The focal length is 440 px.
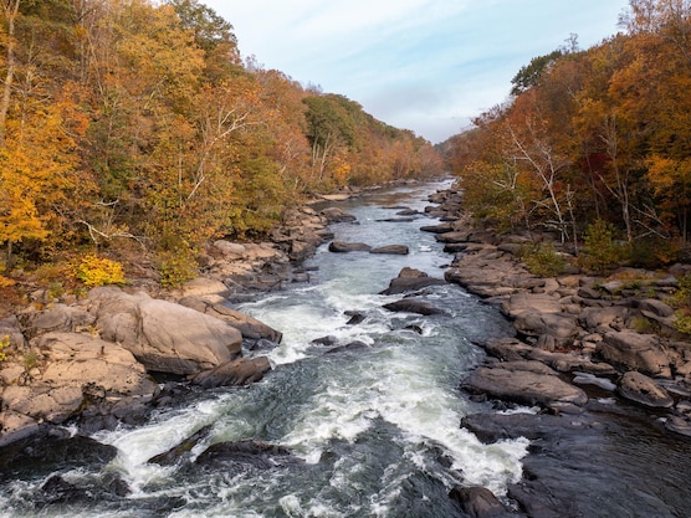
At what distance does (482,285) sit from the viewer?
25.5m

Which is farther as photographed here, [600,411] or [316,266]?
[316,266]

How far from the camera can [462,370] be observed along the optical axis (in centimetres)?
1632

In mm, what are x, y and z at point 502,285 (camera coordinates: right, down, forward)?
(8787, 1458, 24897)

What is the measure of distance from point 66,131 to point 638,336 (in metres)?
24.0

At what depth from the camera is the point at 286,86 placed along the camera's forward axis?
58.0 meters

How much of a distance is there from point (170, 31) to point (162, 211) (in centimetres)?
1427

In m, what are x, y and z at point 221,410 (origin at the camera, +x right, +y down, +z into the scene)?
(-3.79, 4.64, 13.57)

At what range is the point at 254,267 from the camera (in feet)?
94.7

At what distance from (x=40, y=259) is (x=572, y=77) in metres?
38.6

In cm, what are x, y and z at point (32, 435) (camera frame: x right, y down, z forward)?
(-844, 476, 1193)

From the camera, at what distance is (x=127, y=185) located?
24.0m

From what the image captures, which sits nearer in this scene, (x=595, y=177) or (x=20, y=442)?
(x=20, y=442)

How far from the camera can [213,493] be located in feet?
33.4

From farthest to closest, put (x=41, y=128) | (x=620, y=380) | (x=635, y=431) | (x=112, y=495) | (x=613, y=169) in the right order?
(x=613, y=169) → (x=41, y=128) → (x=620, y=380) → (x=635, y=431) → (x=112, y=495)

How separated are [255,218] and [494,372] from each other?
83.2ft

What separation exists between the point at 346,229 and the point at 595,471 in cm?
3722

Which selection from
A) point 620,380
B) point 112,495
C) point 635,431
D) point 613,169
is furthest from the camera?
point 613,169

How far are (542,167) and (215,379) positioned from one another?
26.5 meters

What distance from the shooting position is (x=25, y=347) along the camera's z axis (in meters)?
14.1

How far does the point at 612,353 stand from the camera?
16.0 metres

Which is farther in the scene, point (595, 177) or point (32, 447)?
point (595, 177)

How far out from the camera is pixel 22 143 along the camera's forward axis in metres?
16.2
